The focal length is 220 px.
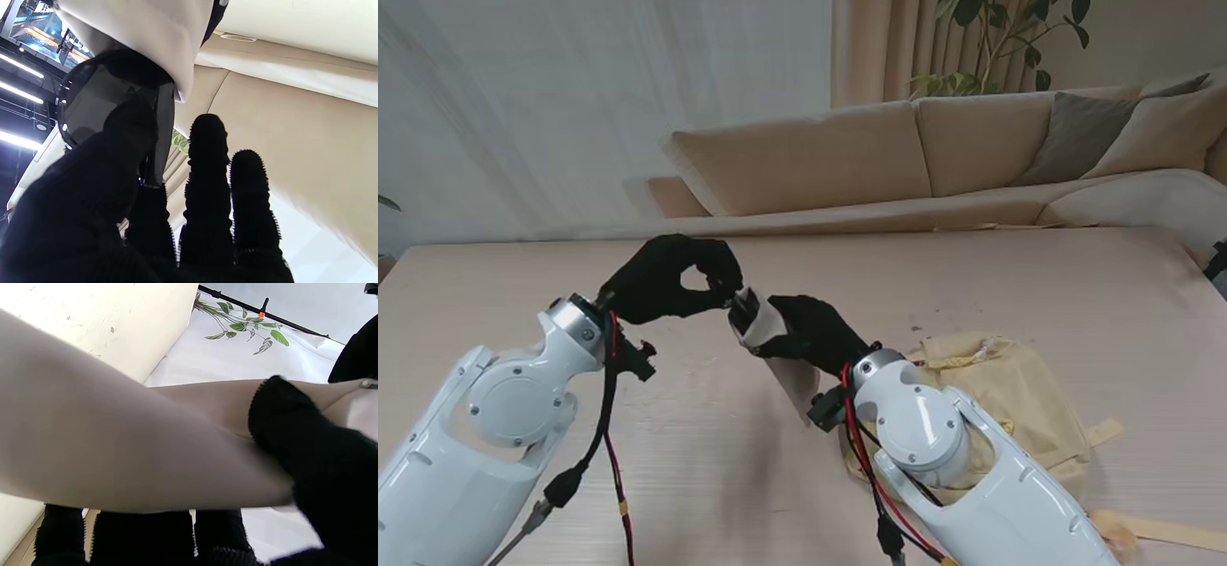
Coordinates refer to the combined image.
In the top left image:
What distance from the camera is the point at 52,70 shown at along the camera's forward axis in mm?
4082

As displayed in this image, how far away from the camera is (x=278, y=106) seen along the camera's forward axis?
480 millimetres

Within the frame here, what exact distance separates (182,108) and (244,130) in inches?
8.09

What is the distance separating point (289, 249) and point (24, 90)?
198.06 inches

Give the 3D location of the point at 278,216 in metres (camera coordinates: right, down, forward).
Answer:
(0.156, 0.132, 0.395)

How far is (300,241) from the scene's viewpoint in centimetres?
36.1

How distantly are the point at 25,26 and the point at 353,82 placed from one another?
4692 mm

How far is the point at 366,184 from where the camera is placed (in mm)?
348

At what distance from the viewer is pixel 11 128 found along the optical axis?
136.25 inches

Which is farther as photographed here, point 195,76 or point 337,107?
point 195,76

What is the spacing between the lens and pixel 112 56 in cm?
11.2

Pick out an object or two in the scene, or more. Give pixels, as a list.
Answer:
- glasses [118, 102]

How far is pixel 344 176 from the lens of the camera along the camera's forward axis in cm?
36.6

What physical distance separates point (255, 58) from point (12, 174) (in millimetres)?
3845

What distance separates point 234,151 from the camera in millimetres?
486

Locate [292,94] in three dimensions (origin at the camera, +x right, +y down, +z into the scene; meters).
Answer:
(0.212, -0.097, 0.476)

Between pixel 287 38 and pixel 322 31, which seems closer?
pixel 322 31

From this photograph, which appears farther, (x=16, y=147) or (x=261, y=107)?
(x=16, y=147)
